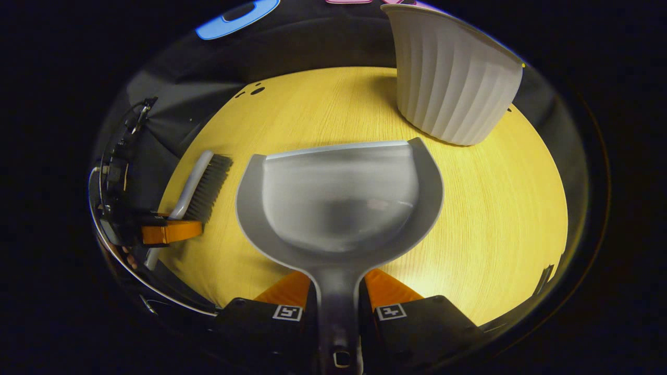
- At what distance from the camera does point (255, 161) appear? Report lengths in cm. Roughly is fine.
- 19 centimeters
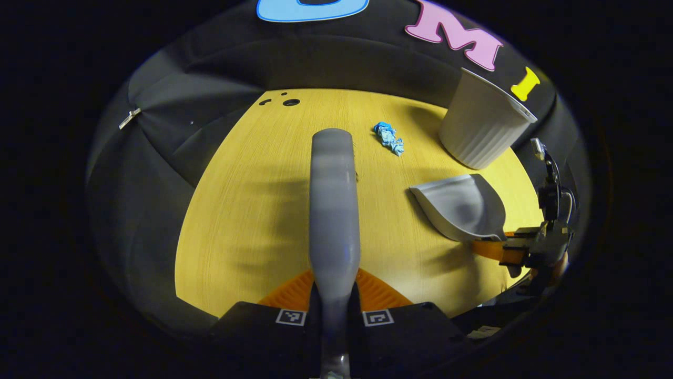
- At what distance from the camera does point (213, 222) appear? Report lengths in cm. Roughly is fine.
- 23 centimeters
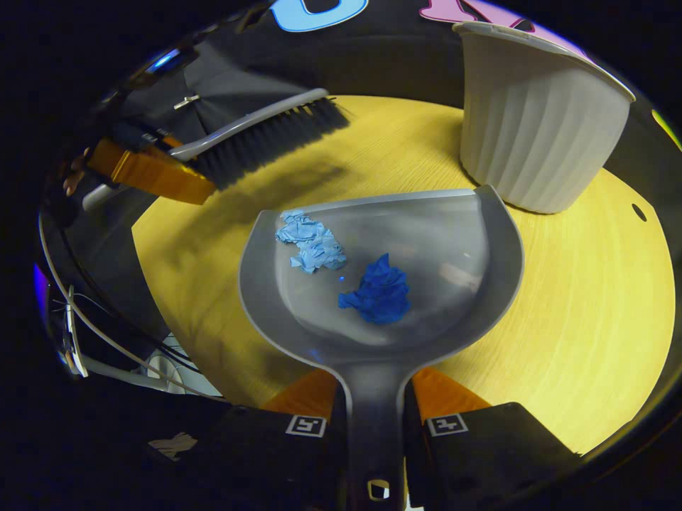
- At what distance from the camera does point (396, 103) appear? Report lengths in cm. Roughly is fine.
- 46 centimeters
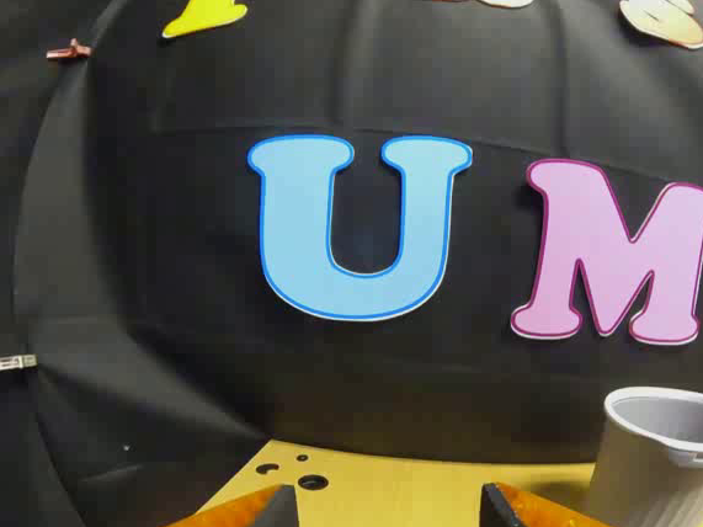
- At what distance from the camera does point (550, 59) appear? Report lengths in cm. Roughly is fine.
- 44 centimeters
